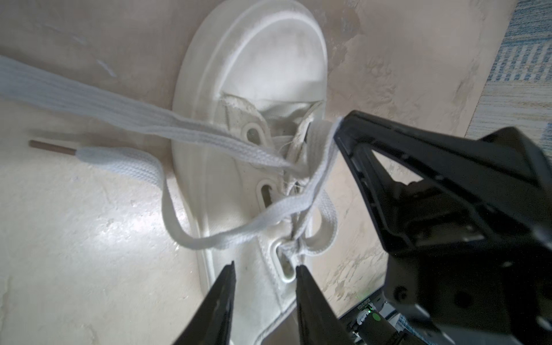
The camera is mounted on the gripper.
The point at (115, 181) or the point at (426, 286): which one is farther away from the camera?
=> The point at (115, 181).
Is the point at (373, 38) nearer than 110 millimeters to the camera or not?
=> No
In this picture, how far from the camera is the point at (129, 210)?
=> 129 millimeters.
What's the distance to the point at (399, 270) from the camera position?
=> Maybe 108 millimeters.
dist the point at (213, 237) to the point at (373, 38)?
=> 231 millimeters or so.
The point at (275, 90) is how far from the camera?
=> 102 millimeters or so.
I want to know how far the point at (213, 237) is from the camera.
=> I'd estimate 109 millimeters.
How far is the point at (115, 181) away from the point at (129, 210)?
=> I get 21 millimeters.
